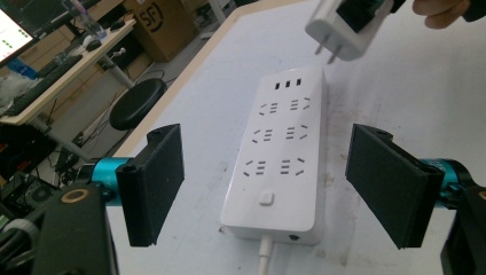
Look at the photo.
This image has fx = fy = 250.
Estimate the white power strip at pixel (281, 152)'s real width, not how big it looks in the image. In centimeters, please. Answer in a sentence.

To fit around the white power strip at pixel (281, 152), the fingers should spread 8.7 centimeters.

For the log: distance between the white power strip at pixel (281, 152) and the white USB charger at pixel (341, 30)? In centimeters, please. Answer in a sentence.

The white power strip at pixel (281, 152) and the white USB charger at pixel (341, 30) sit about 12.1 centimeters from each other.

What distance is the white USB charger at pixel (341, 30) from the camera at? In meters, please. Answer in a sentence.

Along the camera's viewing axis, the white USB charger at pixel (341, 30) is 0.176 meters out.

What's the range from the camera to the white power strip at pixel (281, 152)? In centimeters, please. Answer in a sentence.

Seen from the camera, the white power strip at pixel (281, 152) lies at a depth of 24.9 centimeters.

